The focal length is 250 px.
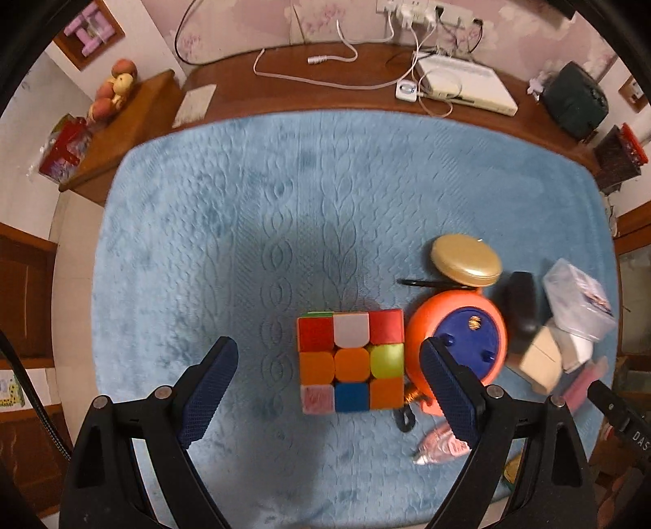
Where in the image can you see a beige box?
[539,362]

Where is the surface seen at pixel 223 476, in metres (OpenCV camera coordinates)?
(-0.094, 0.186, 0.157)

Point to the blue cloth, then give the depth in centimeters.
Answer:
(244, 244), 18.6 centimeters

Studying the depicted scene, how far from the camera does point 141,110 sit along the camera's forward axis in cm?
48.0

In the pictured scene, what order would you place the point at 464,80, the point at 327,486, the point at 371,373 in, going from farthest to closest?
the point at 464,80, the point at 327,486, the point at 371,373

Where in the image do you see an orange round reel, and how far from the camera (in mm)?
[460,346], 135 mm

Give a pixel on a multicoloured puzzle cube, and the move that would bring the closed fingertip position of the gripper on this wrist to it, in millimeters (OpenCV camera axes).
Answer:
(352, 362), offset (13, 10, -11)

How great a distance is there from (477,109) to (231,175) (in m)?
0.743

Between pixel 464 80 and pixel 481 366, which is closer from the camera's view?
pixel 481 366

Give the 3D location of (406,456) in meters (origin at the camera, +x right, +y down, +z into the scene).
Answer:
(0.064, 0.147, 0.154)

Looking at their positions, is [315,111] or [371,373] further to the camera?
[315,111]

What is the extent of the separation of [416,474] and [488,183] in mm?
263

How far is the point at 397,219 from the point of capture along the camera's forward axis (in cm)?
18.3

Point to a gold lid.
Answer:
(466, 261)

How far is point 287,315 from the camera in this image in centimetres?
17.7

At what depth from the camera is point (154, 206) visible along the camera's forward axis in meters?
0.198

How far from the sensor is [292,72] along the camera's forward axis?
58.1cm

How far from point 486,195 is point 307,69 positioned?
2.328 feet

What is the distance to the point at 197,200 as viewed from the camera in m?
0.195

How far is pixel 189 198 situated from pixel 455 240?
223 millimetres

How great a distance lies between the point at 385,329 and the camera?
0.397 ft

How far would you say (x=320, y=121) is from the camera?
0.201 metres
